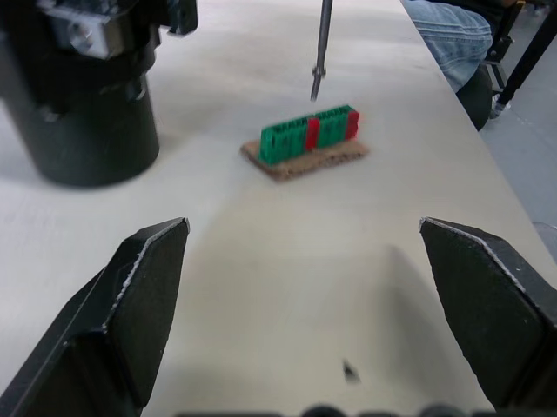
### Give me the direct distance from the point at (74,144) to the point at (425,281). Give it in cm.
12.1 cm

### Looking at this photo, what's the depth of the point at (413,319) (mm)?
98 mm

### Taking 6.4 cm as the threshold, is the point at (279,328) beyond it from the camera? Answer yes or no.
yes

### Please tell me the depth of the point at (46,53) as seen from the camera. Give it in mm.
87 mm

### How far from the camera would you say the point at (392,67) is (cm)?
23.5 cm

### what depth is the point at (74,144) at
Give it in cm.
11.1 cm

